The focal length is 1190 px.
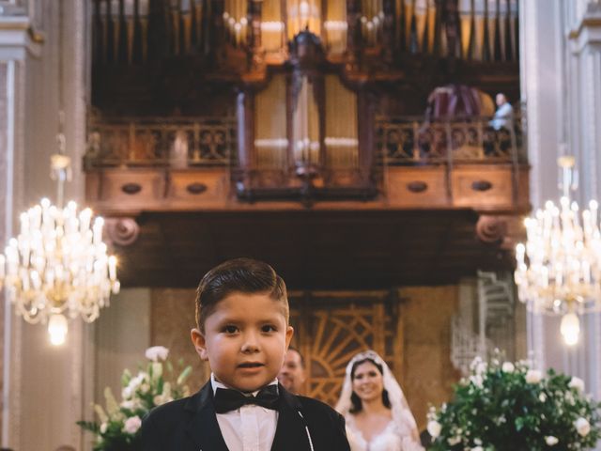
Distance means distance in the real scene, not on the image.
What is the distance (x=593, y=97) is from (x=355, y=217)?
118 inches

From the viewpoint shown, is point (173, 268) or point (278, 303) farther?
point (173, 268)

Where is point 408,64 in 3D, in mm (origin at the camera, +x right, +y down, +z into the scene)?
(1434, -2129, 15773)

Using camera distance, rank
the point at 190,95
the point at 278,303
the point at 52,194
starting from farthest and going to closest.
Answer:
the point at 190,95, the point at 52,194, the point at 278,303

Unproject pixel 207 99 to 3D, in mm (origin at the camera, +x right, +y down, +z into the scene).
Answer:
(-1256, -1697, 16031)

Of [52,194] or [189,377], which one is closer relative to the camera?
[52,194]

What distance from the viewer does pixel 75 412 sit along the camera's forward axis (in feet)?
44.9

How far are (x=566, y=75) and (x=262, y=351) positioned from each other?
39.4 ft

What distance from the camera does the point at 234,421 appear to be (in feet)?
7.70

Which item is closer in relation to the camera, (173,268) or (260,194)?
(260,194)

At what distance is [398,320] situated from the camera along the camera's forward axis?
17.1 meters

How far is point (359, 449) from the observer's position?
6691 millimetres

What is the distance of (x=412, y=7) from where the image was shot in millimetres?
15711

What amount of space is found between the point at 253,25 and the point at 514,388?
8.91 meters

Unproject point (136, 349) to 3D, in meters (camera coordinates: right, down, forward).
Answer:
(-2.35, 1.79, 17.12)

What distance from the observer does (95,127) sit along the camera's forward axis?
13.9 m

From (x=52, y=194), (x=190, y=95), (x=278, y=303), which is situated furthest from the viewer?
(x=190, y=95)

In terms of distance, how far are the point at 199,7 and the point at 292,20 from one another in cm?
156

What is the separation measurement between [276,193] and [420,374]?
15.5 feet

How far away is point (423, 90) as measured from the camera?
1583 cm

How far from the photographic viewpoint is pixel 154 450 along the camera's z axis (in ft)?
7.78

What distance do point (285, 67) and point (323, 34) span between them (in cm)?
92

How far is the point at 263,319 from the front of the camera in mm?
2303
